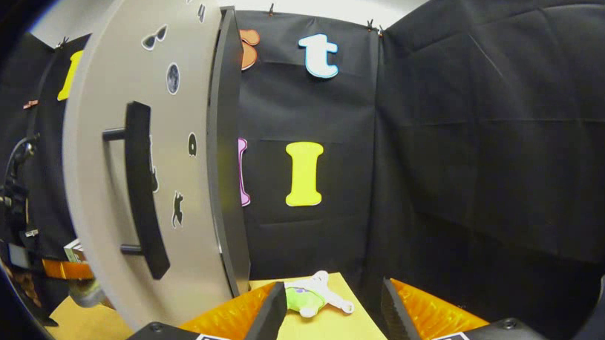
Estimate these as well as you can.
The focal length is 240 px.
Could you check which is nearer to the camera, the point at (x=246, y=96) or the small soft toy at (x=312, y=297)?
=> The small soft toy at (x=312, y=297) is closer.
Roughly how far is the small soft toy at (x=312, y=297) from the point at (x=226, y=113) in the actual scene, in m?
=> Straight line: 0.619 m.
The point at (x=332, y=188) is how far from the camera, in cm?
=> Somewhere near 100.2 cm.
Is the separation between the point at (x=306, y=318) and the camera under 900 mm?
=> Yes
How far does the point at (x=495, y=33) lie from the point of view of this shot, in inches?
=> It's about 16.0 in away.
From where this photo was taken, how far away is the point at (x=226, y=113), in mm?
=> The point at (x=226, y=113) sits about 526 mm away.
